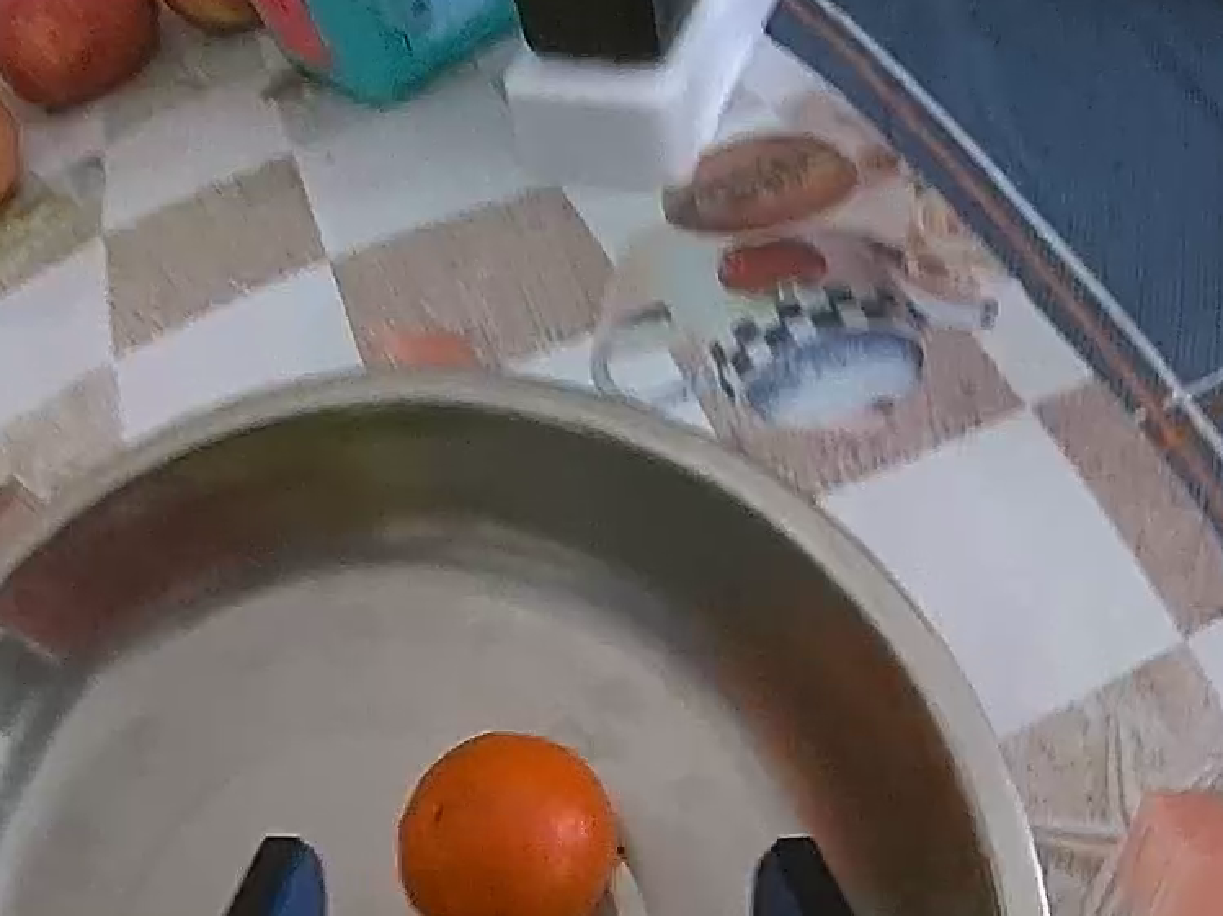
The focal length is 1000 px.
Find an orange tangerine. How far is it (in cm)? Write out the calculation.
Location: (508, 867)
Opposite edges: (408, 794), (611, 892)
Apparent size = sqrt((611 - 408)^2 + (892 - 794)^2) = 225 px
Real size ≈ 3.7 cm
Distance = focal length * real size / apparent size = 1000 * 3.7 / 225 = 16.4 cm
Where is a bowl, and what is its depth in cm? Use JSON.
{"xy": [946, 742], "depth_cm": 14.1}
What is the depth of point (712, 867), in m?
0.172
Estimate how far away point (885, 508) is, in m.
0.195
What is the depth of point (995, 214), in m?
0.223
